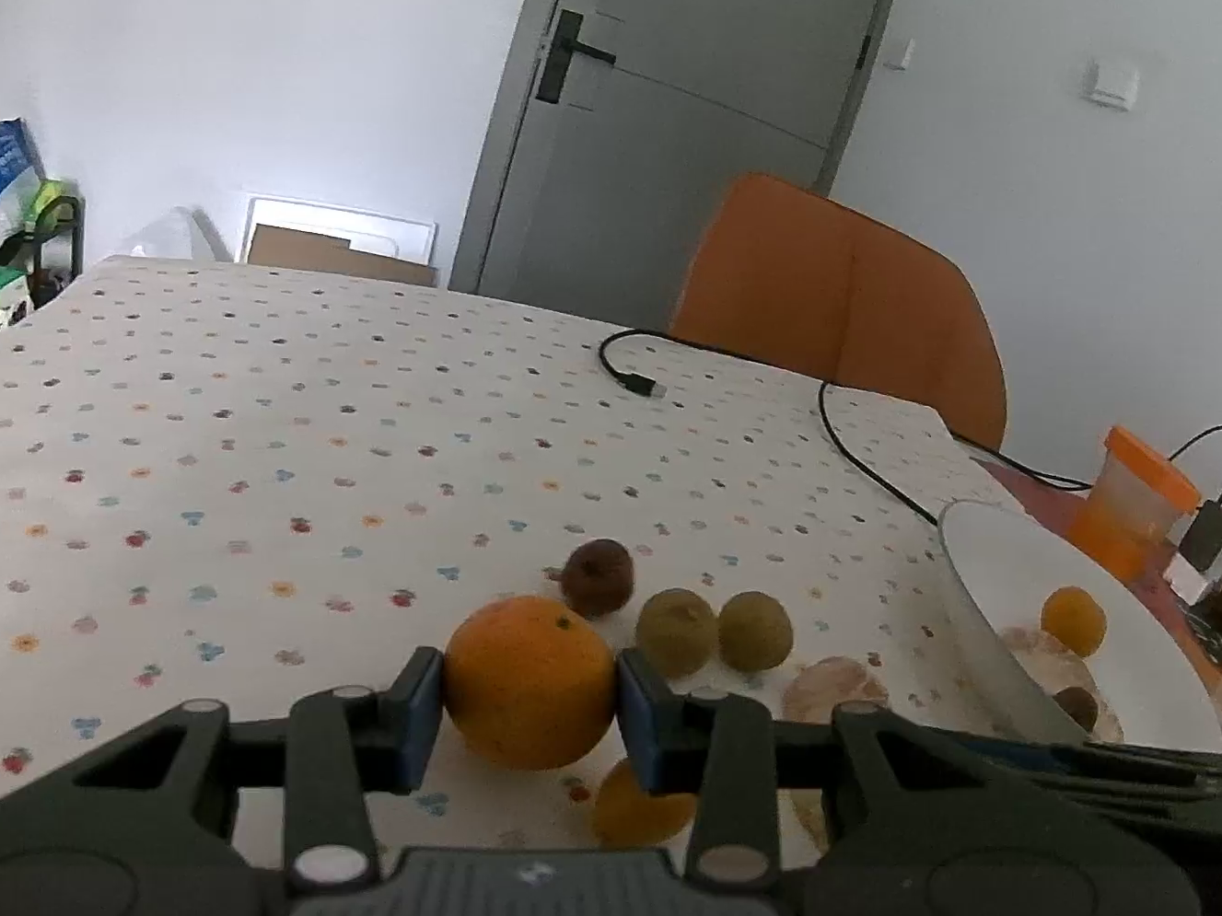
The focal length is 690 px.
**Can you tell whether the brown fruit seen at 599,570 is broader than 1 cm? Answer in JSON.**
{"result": true}

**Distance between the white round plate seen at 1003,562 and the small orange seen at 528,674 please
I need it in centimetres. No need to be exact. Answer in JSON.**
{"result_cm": 31}

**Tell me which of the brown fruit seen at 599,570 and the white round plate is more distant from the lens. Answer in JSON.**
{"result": "white round plate"}

